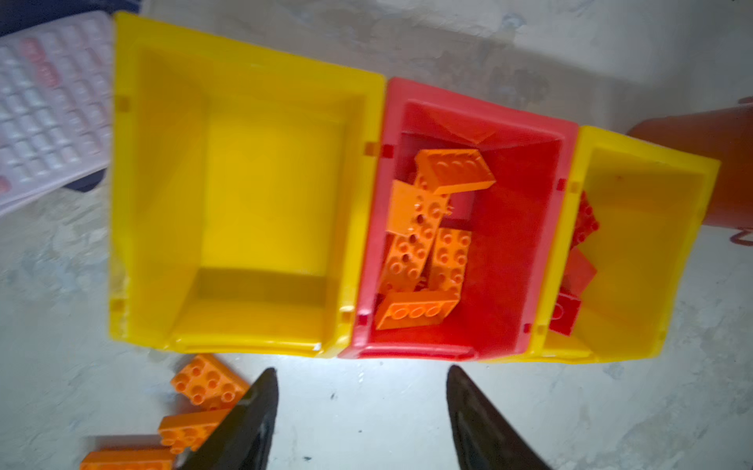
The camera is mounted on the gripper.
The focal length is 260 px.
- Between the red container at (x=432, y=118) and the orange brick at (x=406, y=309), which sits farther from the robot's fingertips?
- the red container
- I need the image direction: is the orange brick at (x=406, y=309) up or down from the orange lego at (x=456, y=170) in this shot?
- down
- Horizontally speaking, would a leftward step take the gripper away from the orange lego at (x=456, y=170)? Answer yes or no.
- yes
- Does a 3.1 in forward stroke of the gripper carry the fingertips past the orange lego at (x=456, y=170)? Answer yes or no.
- no
